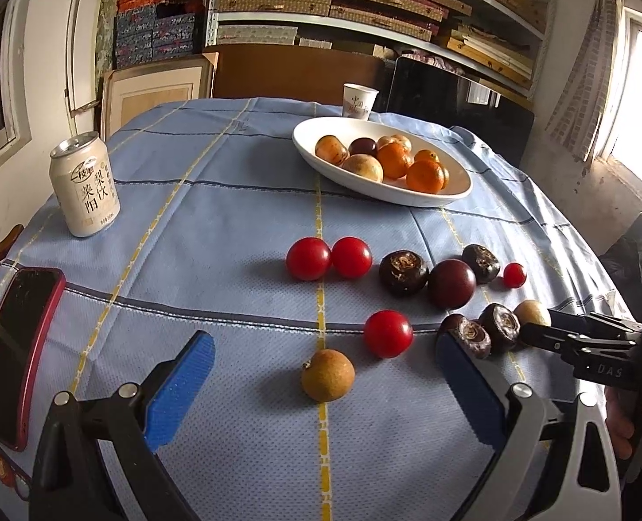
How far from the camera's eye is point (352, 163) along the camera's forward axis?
0.891 feet

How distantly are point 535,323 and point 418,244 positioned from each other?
0.136 m

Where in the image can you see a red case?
(17, 356)

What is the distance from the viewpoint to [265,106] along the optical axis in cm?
53.0

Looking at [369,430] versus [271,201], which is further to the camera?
[271,201]

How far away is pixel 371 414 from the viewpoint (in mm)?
135

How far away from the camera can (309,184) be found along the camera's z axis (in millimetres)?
302

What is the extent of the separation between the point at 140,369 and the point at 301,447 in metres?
0.105

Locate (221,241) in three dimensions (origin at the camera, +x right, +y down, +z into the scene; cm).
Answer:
(-8.4, -1.5, 21.8)

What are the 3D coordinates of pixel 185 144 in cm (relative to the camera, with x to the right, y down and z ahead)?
(-20.5, -17.4, 34.8)

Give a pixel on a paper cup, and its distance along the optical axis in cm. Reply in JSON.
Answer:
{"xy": [359, 100], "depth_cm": 47.0}

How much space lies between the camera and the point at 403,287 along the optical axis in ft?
0.638

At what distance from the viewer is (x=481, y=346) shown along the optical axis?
6.08 inches

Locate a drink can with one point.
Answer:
(85, 183)

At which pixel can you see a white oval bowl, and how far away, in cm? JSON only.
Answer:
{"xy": [373, 192], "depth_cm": 26.7}

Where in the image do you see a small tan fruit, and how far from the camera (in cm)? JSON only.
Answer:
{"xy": [328, 376], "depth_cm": 13.0}

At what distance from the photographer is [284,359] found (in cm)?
15.5

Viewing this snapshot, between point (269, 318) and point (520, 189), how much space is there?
56.2 cm

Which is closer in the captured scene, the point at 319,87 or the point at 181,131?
the point at 181,131

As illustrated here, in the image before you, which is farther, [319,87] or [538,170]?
[538,170]

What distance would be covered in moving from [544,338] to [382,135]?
40.2 cm

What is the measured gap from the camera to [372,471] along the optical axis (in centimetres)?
10.8
